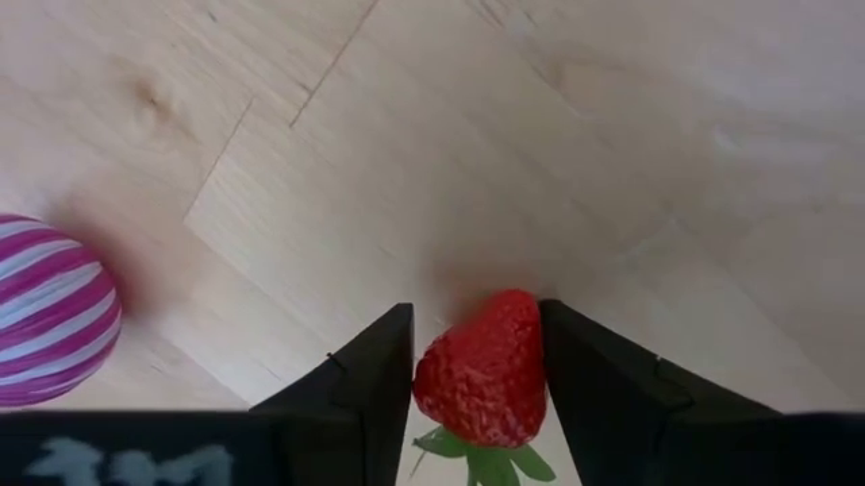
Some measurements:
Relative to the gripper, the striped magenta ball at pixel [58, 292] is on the left.
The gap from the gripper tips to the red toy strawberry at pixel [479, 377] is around 2 centimetres.
